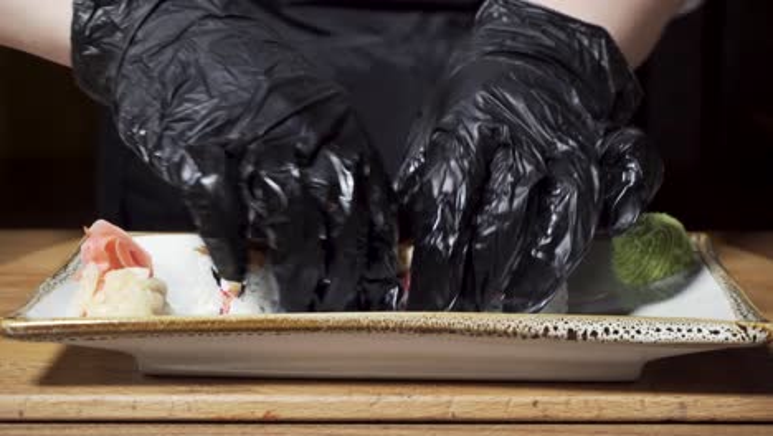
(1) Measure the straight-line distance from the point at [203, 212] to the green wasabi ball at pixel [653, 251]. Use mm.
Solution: 221
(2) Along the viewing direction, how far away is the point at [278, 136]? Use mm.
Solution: 705
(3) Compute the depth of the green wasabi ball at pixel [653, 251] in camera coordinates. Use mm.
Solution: 805
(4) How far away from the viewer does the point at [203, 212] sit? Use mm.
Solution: 691
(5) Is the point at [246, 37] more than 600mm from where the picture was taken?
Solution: yep
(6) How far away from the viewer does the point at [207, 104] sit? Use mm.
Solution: 722
